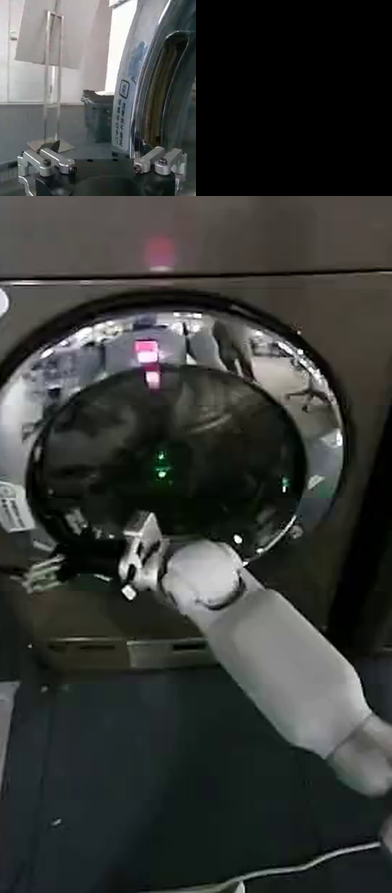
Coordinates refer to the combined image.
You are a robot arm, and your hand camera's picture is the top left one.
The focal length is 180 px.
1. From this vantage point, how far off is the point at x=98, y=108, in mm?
1427 mm.
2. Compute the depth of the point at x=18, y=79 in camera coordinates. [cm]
Its depth is about 285.2 cm.
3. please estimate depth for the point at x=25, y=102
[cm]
Around 295.9 cm.
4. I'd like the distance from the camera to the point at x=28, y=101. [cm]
I'd say 298.0 cm.
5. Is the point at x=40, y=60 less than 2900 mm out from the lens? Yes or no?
yes
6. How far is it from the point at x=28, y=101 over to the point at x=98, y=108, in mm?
I'd say 1960 mm.
